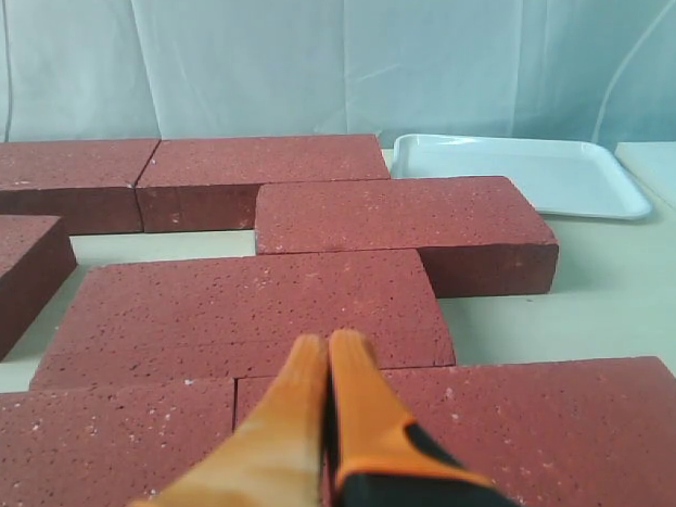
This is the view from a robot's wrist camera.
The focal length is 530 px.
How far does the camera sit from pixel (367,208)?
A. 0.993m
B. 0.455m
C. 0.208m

B. 0.455m

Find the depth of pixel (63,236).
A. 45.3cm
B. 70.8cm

A. 45.3cm

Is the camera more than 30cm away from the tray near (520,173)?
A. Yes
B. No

A. Yes

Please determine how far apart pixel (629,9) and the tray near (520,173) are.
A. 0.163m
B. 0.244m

B. 0.244m

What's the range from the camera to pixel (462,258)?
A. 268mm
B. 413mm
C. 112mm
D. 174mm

B. 413mm

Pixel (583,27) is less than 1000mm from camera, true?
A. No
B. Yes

B. Yes

